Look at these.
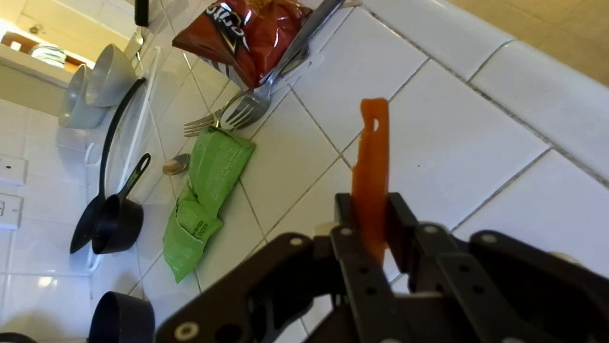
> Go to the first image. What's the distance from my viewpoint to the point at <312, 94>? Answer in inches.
14.1 inches
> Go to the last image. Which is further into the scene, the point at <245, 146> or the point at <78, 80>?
the point at <78, 80>
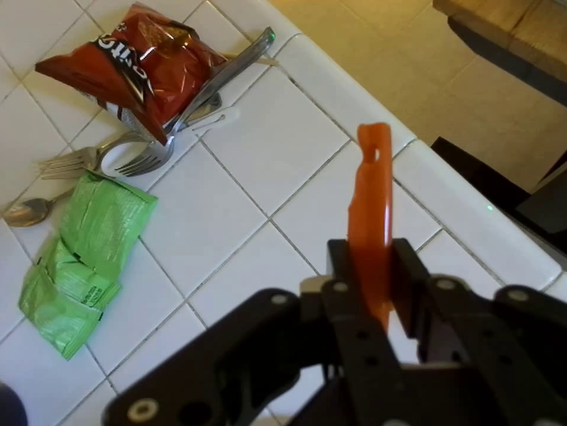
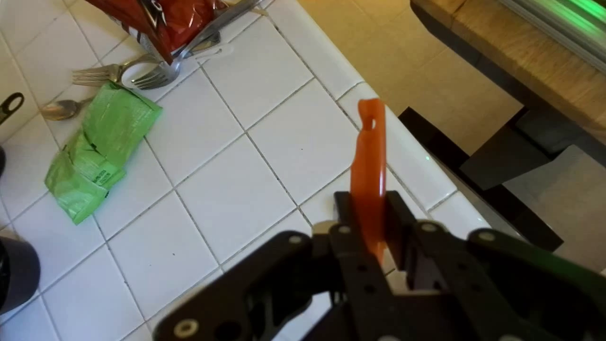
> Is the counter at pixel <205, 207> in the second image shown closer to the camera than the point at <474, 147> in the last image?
yes
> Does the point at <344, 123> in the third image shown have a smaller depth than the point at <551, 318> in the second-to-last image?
no
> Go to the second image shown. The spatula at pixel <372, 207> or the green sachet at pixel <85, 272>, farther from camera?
the green sachet
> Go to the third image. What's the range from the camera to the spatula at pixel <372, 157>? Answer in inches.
6.2 inches
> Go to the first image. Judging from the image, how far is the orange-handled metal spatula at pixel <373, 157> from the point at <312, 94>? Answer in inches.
8.5 inches
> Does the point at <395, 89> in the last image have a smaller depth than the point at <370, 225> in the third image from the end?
no
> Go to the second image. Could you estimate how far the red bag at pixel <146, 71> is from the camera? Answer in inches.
16.9 inches
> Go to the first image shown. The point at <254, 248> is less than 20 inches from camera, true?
yes
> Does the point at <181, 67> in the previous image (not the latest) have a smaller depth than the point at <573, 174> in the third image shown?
yes
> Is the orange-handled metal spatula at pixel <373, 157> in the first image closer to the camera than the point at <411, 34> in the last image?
yes
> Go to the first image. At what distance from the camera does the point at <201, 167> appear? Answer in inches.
16.4 inches
